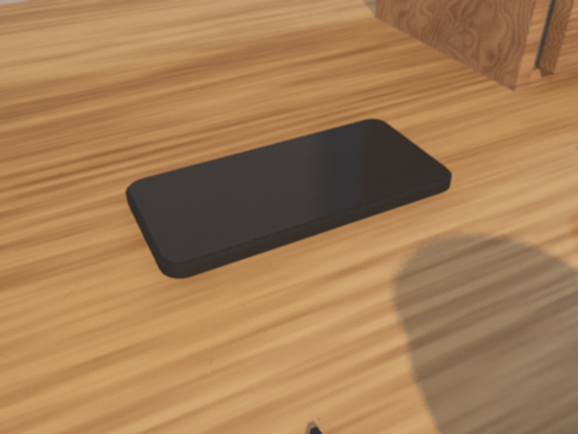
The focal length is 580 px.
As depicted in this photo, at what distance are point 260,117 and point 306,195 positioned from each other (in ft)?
0.308

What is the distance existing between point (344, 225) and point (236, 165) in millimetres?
63

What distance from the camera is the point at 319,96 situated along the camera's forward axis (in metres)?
0.357

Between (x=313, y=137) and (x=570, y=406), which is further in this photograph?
(x=313, y=137)

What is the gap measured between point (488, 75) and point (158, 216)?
240 millimetres

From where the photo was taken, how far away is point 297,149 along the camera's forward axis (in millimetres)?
292

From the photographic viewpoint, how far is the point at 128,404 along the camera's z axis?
0.185 meters

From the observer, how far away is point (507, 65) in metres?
0.358

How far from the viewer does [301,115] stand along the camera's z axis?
1.109 ft

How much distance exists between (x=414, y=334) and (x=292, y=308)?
4.5cm

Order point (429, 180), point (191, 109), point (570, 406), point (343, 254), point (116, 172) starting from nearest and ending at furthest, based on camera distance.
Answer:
point (570, 406), point (343, 254), point (429, 180), point (116, 172), point (191, 109)

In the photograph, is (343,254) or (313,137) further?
(313,137)

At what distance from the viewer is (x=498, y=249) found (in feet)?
0.795

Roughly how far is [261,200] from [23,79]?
0.220m

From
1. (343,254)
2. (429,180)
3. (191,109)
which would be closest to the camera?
(343,254)

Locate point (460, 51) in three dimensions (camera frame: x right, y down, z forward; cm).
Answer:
(11.5, -11.1, 39.2)

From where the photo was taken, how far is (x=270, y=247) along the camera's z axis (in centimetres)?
24.0

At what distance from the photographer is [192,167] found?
280mm

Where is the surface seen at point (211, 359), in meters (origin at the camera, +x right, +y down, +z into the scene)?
(-0.026, 0.048, 0.199)

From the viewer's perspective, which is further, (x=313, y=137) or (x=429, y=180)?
(x=313, y=137)

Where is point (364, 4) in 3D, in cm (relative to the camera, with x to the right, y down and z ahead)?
(6.4, -17.9, 49.4)

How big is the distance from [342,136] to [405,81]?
0.096 meters

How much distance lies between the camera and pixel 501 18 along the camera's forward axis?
13.84 inches
